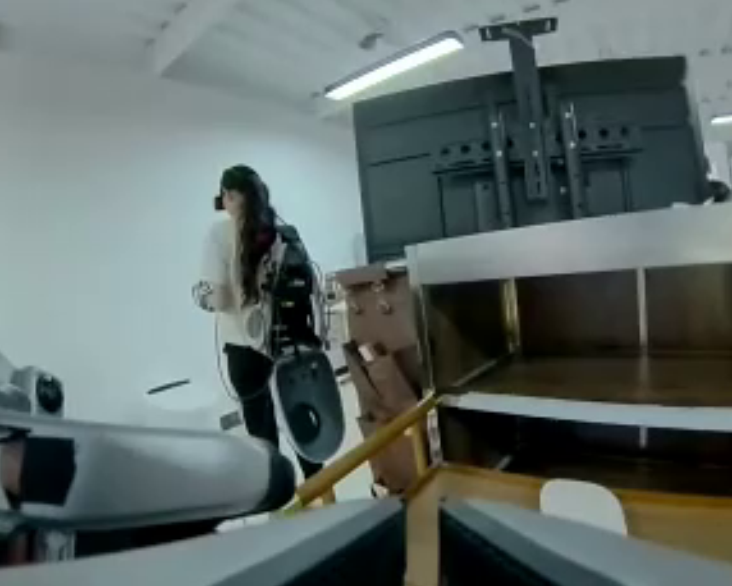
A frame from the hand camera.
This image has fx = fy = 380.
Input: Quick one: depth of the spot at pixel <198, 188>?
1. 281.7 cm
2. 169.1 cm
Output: 1.
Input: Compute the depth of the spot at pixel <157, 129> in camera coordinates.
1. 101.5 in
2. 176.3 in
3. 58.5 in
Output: 1.
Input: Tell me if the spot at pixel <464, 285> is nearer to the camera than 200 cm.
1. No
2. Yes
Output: 2.
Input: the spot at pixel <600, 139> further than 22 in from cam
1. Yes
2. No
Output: 1.
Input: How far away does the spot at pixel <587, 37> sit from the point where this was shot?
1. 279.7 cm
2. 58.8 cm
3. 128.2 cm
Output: 1.
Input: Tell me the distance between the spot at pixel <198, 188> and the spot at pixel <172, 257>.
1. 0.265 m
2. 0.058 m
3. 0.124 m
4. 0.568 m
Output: 4.
